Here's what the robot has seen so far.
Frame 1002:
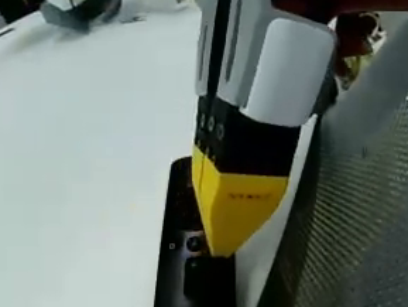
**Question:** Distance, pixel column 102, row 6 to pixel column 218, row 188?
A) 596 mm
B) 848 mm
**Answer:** A) 596 mm

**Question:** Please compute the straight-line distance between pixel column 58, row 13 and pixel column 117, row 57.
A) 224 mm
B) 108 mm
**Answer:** A) 224 mm

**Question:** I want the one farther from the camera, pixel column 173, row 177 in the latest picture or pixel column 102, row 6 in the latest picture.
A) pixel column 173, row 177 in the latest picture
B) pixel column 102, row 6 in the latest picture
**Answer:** B) pixel column 102, row 6 in the latest picture

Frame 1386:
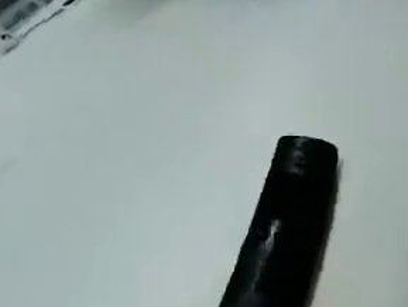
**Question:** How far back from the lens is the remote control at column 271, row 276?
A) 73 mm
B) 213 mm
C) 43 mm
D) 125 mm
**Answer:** D) 125 mm

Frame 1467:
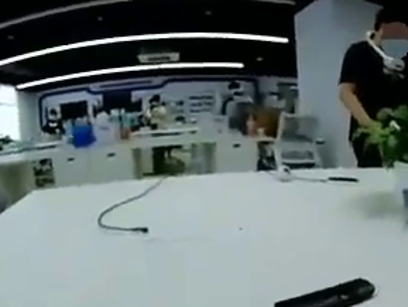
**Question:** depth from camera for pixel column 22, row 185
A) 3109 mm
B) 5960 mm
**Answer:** A) 3109 mm

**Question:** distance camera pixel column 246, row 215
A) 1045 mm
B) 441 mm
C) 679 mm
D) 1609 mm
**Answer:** C) 679 mm

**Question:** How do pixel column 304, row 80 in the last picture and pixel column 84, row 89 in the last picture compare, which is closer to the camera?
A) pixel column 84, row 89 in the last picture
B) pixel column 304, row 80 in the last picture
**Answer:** B) pixel column 304, row 80 in the last picture

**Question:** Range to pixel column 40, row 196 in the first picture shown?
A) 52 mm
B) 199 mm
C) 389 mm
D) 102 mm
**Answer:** B) 199 mm

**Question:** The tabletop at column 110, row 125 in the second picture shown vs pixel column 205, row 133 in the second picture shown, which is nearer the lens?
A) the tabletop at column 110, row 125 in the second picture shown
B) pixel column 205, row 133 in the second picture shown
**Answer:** B) pixel column 205, row 133 in the second picture shown

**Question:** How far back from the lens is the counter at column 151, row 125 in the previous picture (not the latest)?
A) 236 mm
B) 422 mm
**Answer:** A) 236 mm

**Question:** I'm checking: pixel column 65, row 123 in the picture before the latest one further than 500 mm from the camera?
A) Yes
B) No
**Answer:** B) No

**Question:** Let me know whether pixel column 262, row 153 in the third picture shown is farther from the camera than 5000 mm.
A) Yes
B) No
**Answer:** B) No

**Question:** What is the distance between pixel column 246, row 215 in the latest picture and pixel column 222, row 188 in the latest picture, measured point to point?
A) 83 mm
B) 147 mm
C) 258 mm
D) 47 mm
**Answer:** C) 258 mm

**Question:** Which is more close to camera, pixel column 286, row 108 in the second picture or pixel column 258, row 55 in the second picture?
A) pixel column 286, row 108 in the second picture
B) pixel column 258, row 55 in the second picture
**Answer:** A) pixel column 286, row 108 in the second picture

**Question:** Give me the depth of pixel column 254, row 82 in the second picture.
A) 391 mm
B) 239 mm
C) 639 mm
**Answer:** B) 239 mm

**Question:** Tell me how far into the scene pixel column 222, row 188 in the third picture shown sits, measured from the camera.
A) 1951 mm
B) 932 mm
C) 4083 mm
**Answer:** B) 932 mm

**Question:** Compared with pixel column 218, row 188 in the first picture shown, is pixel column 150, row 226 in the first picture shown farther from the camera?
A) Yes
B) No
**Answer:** A) Yes

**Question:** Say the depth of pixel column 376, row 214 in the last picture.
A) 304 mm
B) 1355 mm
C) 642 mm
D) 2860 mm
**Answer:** C) 642 mm

